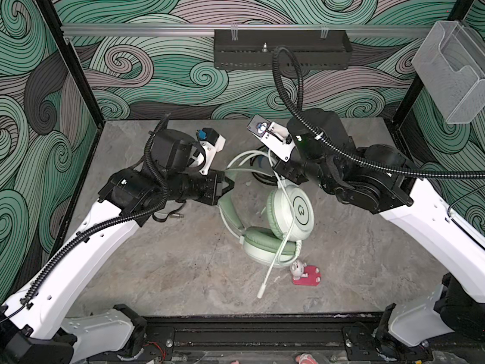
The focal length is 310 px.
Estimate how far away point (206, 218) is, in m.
0.973
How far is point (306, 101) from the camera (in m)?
1.233
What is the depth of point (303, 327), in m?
0.786
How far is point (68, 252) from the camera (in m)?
0.421
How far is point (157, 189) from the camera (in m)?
0.492
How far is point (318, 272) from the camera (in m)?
0.853
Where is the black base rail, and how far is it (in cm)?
(373, 334), 74.9 cm
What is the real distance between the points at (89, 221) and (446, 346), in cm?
86.7
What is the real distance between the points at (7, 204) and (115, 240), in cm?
51.6
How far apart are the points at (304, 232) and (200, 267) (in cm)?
44.0
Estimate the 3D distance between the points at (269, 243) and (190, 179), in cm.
18.4
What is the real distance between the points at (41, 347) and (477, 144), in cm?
108.5
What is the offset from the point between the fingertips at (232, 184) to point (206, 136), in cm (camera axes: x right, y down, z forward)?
-5.2, -10.4, -7.3
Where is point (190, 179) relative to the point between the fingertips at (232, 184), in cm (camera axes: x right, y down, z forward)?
-7.9, -2.4, -11.4
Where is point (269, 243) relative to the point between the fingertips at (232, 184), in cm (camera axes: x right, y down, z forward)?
6.5, 8.4, -15.4
